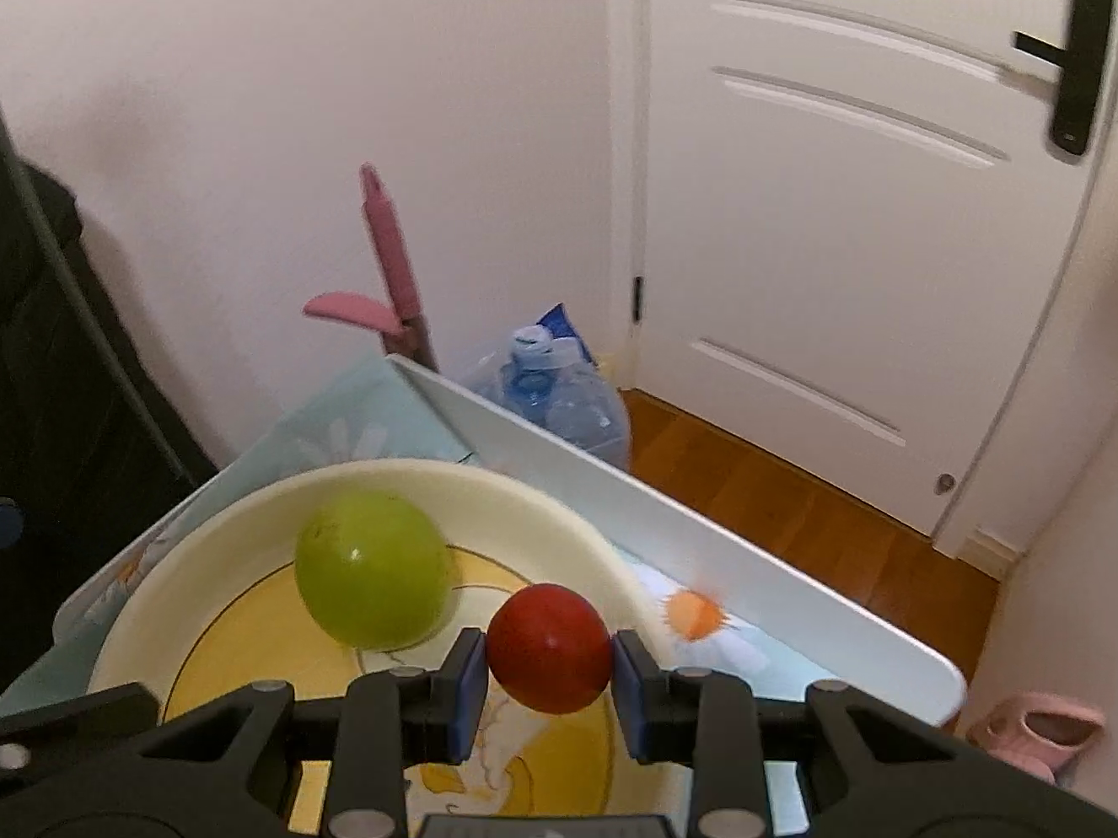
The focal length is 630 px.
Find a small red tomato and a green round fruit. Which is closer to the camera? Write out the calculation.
Small red tomato: pixel (547, 645), depth ≈ 12.9 cm
Green round fruit: pixel (374, 572), depth ≈ 18.5 cm
Depths: 12.9 < 18.5
Closer: small red tomato
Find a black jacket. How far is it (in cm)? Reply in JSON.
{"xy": [13, 389], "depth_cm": 35.0}
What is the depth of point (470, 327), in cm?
102.0
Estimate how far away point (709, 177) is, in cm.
97.7
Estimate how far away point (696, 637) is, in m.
0.215
